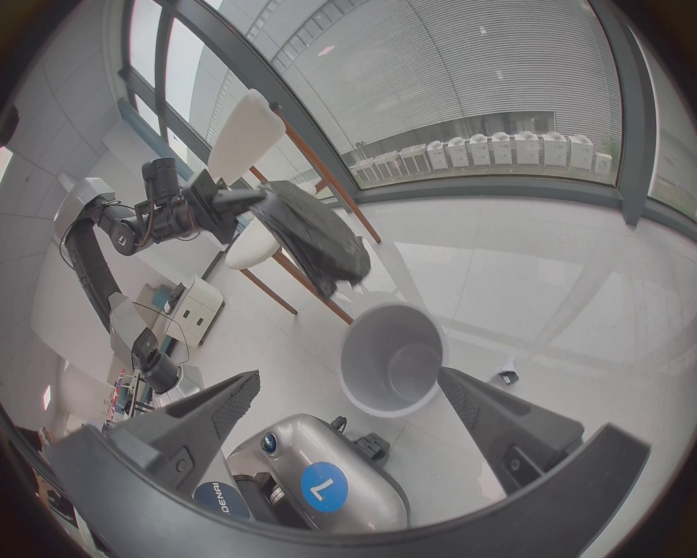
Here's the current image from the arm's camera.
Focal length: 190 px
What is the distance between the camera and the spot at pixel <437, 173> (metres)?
0.784
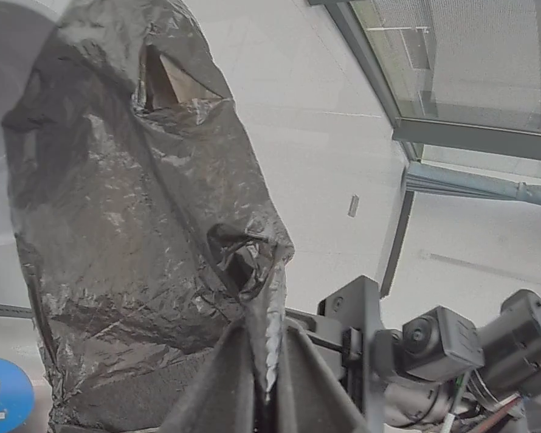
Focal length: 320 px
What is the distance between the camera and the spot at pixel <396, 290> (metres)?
2.860
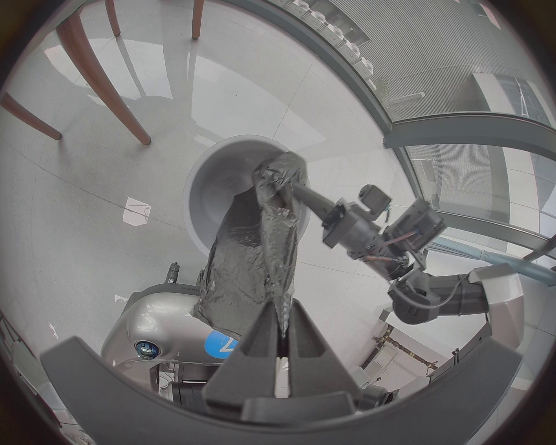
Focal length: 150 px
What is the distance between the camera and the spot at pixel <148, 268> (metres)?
0.329
